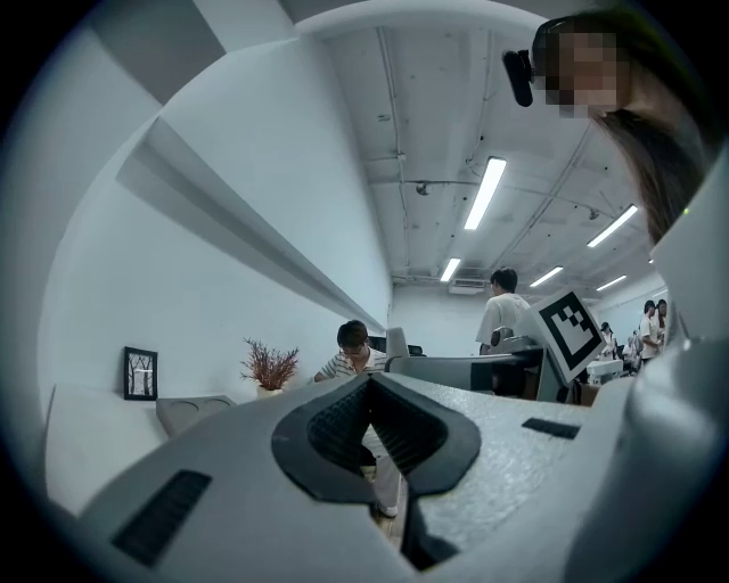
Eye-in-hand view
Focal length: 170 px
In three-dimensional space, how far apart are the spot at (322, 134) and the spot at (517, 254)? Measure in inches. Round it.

Around 192 inches

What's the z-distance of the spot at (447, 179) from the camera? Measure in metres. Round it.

Around 2.03 metres

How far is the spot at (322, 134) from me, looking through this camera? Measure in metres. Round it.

Around 0.94 metres

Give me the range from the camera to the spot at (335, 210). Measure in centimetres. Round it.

Around 128 centimetres

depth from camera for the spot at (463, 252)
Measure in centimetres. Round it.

Around 388 centimetres

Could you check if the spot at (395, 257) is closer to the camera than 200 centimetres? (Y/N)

N

